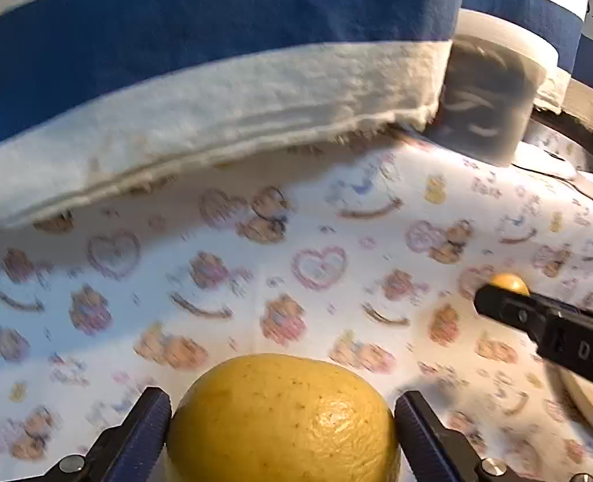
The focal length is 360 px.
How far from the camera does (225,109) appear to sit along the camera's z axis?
0.138 metres

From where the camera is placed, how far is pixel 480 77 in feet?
0.666

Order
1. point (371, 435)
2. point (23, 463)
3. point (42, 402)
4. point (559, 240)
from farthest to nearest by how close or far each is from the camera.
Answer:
point (559, 240)
point (42, 402)
point (23, 463)
point (371, 435)

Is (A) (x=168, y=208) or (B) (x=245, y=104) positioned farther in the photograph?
(A) (x=168, y=208)

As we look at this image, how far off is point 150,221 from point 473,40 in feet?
0.785

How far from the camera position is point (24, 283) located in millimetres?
181

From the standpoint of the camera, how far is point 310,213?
20.8cm

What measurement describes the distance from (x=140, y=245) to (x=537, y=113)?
0.423 meters

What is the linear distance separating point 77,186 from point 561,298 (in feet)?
1.313

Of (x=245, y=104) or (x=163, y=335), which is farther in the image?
(x=163, y=335)

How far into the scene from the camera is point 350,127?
0.525ft

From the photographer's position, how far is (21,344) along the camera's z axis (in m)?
0.183

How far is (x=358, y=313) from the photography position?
24.5 cm

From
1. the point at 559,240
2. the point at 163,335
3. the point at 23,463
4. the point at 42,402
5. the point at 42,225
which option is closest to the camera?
the point at 23,463

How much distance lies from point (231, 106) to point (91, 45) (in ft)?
0.223

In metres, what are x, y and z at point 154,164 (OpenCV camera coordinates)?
(-0.058, -0.033, 0.136)

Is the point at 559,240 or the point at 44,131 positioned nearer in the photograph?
the point at 44,131

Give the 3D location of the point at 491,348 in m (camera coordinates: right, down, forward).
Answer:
(0.170, 0.086, 0.262)

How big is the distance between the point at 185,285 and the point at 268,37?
0.152m

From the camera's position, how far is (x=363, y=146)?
198mm

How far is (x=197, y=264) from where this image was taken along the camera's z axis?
8.33 inches

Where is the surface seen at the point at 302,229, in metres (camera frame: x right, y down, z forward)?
(0.003, -0.007, 0.214)

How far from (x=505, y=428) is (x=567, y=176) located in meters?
0.265
